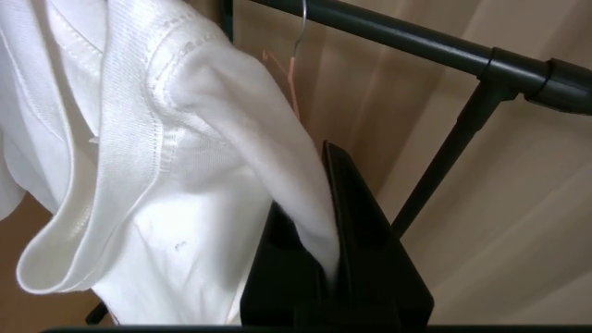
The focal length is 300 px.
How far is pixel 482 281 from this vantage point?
673 mm

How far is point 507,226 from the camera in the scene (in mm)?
546

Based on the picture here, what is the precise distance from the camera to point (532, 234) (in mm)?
534

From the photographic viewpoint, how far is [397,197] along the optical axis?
60.8 cm

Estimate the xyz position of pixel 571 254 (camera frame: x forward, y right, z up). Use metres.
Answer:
(0.528, 0.496, -0.155)

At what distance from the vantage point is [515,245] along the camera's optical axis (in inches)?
22.25

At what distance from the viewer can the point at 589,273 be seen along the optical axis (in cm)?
53.7

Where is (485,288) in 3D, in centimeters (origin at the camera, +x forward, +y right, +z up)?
(68.3, 44.1, -27.7)

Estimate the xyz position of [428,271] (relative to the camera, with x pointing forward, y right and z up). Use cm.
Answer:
(74.4, 33.6, -25.8)

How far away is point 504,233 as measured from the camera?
1.833ft

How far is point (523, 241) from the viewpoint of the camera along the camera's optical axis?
0.553 meters

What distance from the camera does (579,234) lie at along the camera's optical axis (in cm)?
49.3

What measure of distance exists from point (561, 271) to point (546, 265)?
27 mm
